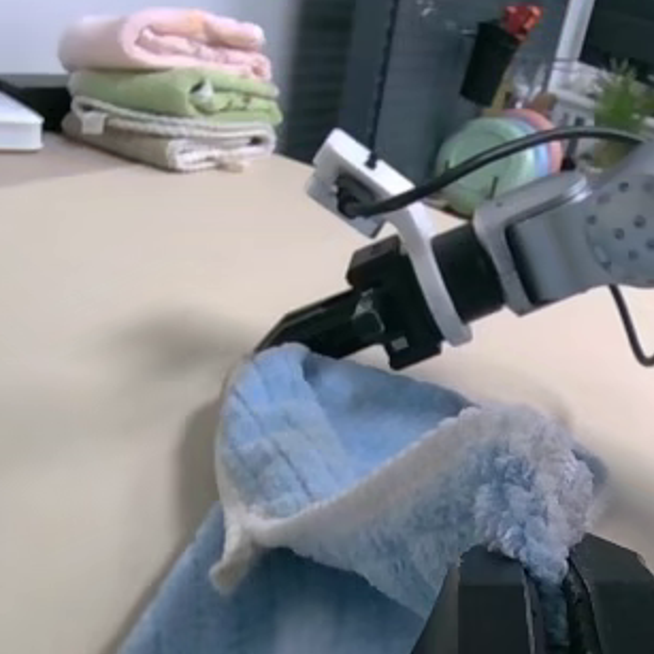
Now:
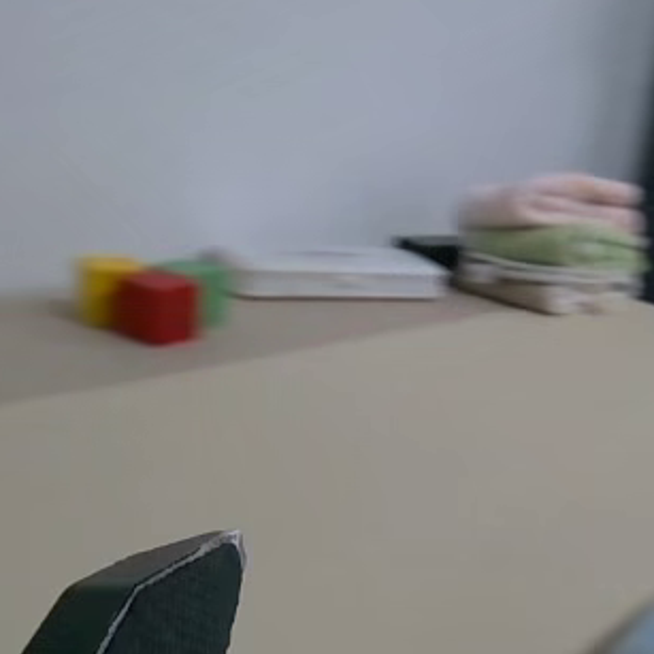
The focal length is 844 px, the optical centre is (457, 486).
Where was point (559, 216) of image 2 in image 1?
[176, 59]
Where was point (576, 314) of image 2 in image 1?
[205, 171]
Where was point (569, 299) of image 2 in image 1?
[196, 154]
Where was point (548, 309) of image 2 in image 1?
[172, 166]
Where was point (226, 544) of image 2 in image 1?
on the gripper
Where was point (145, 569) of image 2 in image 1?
on the gripper
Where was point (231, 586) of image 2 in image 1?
on the gripper
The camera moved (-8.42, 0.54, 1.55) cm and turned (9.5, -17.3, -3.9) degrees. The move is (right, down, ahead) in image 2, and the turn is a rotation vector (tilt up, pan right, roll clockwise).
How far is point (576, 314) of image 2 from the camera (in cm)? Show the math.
In image 1: (205, 171)
Lens distortion: small
With the camera's turn undone = (205, 171) rotated by (-9.5, 17.3, 3.9) degrees = (488, 325)
Disparity in x = 488 - 576 = -88 px
Pixels from centre = 488 - 457 = 31 px
Depth = (focal length × move right - pixels from centre × move ahead) / disparity = (844 × (-8.42) - 31 × 1.55) / (-88) = (-7106.48 - 48.05) / (-88) = -7154.53 / (-88) = 81.3 cm
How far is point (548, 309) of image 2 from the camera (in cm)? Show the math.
In image 1: (172, 166)
Lens distortion: small
With the camera's turn undone = (172, 166) rotated by (-9.5, 17.3, 3.9) degrees = (459, 321)
Disparity in x = 459 - 548 = -89 px
Pixels from centre = 459 - 457 = 2 px
Depth = (focal length × move right - pixels from centre × move ahead) / disparity = (844 × (-8.42) - 2 × 1.55) / (-89) = (-7106.48 - 3.1) / (-89) = -7109.58 / (-89) = 79.9 cm
